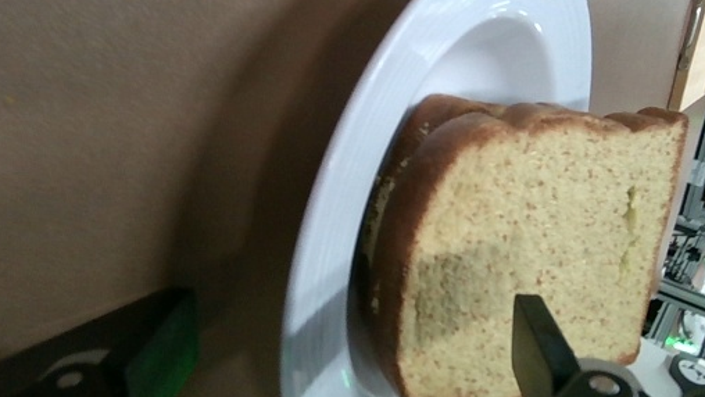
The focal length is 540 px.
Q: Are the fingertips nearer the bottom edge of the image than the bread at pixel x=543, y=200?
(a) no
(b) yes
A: (b) yes
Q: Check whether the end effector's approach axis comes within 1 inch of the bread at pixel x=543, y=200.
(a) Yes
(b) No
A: (b) No
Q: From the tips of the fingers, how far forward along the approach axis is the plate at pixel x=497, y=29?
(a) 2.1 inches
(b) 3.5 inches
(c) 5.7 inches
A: (a) 2.1 inches
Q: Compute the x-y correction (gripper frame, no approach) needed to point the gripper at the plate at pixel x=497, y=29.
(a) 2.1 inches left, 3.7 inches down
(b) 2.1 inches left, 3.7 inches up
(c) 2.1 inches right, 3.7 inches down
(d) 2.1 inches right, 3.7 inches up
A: (d) 2.1 inches right, 3.7 inches up
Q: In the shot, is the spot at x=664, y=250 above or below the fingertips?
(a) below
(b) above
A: (b) above
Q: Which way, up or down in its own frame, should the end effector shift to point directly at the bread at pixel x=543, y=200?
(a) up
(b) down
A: (a) up
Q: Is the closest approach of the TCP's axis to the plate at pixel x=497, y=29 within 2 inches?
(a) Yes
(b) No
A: (b) No
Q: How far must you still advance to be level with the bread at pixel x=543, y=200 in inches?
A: 1.0 inches
